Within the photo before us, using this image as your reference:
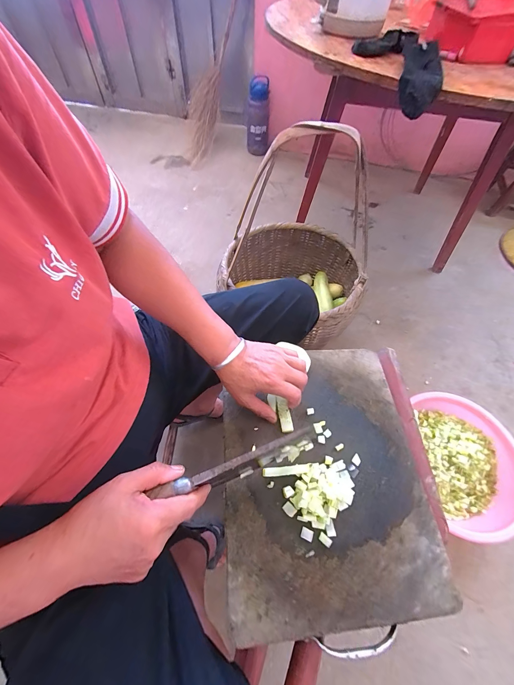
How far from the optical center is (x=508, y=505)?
2.248 ft

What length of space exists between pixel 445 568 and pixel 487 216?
5.789 feet

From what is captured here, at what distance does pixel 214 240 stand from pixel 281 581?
1.341 m

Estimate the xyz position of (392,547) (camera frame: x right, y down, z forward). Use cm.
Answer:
(17.2, 26.1, 35.3)

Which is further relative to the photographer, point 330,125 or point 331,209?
point 331,209

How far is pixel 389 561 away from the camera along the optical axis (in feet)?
1.134

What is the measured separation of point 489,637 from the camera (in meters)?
0.593

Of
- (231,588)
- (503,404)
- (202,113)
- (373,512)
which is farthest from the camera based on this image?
(202,113)

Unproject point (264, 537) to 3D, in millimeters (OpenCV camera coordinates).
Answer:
(10, 246, 349)

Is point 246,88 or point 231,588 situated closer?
point 231,588

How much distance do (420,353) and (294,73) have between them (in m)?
1.263

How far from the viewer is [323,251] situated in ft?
2.970

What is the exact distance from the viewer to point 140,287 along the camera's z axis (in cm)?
36.3

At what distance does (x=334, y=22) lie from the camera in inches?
26.63

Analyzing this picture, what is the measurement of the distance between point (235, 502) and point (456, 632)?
0.652 m

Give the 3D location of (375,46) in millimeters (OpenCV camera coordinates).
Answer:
(275, -686, 642)

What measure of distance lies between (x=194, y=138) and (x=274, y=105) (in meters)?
0.466

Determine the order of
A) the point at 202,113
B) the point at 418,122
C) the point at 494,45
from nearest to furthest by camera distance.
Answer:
1. the point at 494,45
2. the point at 418,122
3. the point at 202,113

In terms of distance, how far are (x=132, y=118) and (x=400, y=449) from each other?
7.454ft

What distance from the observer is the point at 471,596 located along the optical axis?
2.050ft

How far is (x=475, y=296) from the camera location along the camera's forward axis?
3.697ft

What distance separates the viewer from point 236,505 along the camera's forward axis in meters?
0.364

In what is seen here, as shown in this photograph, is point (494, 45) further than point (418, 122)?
No
